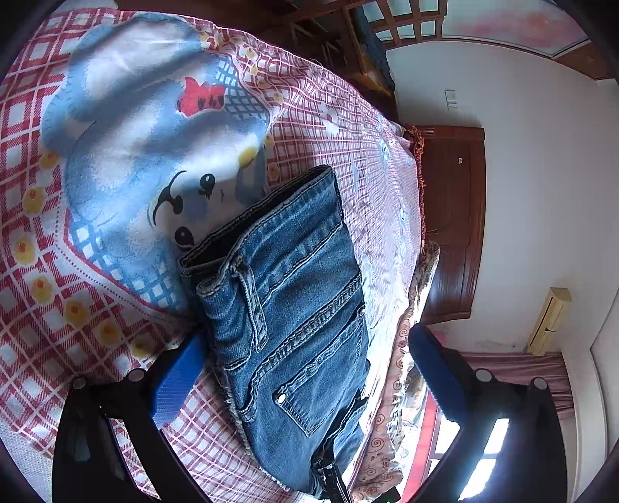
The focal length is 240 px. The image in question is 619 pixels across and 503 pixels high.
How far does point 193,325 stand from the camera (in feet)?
0.329

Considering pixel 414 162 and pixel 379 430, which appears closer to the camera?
pixel 379 430

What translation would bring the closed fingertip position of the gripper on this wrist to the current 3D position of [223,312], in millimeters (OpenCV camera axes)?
(-34, -14, -42)

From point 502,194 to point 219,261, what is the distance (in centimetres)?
218.4

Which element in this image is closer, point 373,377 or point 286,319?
point 286,319

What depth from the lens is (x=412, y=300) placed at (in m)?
1.241

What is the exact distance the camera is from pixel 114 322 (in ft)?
0.213

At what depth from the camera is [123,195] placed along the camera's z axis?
0.063 m

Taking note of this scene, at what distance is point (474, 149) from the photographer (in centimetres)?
135.4

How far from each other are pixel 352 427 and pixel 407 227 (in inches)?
36.57

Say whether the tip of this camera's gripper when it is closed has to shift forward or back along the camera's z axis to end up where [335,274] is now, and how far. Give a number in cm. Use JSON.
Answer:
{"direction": "forward", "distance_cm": 5.0}

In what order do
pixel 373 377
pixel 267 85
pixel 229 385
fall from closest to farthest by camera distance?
pixel 229 385
pixel 267 85
pixel 373 377

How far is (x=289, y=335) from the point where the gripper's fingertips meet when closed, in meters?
0.029

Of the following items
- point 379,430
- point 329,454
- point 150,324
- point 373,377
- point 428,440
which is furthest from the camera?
point 428,440

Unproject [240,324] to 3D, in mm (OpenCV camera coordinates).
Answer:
(-31, 29, 101)

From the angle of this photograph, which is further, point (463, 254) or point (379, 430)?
point (463, 254)

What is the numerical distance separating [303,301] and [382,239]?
1.437 feet

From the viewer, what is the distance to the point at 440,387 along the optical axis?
0.071 meters

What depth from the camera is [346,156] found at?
288mm

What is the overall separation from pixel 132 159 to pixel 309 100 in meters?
0.185

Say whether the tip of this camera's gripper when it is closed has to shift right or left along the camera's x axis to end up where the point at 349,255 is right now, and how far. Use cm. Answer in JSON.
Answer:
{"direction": "right", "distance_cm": 3.5}

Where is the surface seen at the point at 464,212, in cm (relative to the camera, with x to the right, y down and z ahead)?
(125.9, -38.2, 160.1)

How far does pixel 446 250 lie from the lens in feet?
5.914

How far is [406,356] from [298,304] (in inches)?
42.22

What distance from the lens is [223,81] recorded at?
0.095 metres

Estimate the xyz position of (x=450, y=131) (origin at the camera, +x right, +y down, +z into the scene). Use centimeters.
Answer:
(104.2, -94.2, 133.5)

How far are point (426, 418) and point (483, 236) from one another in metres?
1.550
